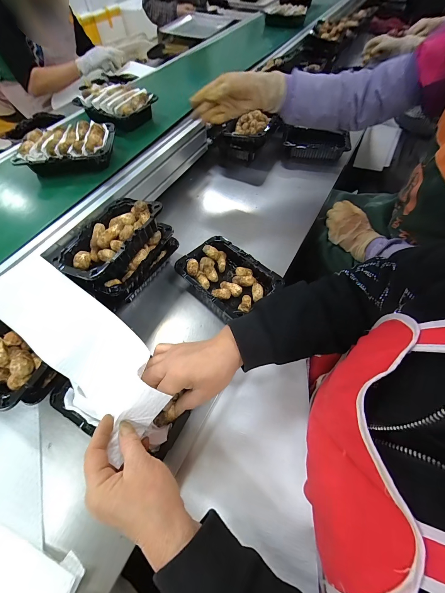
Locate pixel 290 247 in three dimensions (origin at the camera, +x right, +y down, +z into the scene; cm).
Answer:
(14.9, -10.8, 54.9)

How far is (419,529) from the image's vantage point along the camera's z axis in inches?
5.49

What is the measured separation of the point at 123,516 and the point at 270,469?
0.650 ft

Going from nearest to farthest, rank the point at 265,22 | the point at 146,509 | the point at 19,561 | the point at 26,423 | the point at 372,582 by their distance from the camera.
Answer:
1. the point at 372,582
2. the point at 146,509
3. the point at 19,561
4. the point at 26,423
5. the point at 265,22

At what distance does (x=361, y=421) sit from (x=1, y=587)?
0.436 meters

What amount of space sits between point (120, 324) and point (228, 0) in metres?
2.173

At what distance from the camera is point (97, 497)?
0.751ft

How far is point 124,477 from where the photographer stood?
0.239 m

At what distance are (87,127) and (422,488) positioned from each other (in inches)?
27.45

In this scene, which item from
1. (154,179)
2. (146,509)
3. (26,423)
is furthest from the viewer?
(154,179)

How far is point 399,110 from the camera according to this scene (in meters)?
0.552

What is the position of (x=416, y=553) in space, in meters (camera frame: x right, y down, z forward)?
(0.106, 0.141, 0.136)

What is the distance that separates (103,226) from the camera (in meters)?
0.457

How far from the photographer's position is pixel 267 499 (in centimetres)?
32.1

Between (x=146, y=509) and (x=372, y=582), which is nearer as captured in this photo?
(x=372, y=582)

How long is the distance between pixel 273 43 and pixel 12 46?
1074 mm

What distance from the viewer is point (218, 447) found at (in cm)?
36.7

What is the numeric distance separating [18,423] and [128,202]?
1.342 ft

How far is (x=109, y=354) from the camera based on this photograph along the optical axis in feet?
1.191

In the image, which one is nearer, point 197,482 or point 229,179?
point 197,482

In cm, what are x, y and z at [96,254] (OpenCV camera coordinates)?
(-21.9, -7.3, 43.3)

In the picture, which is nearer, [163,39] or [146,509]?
[146,509]

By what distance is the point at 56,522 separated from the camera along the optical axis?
0.314 m
